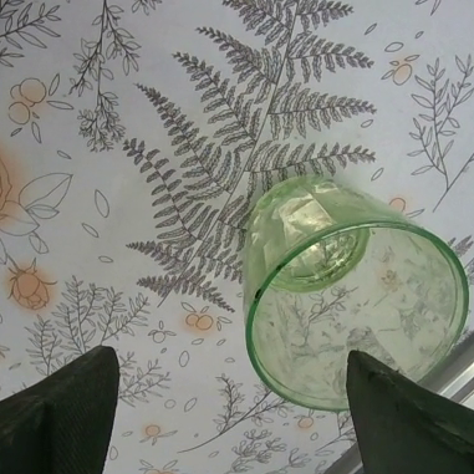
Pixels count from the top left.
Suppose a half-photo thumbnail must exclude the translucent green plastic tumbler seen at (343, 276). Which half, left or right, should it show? left
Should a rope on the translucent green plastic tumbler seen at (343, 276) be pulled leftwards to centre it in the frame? yes
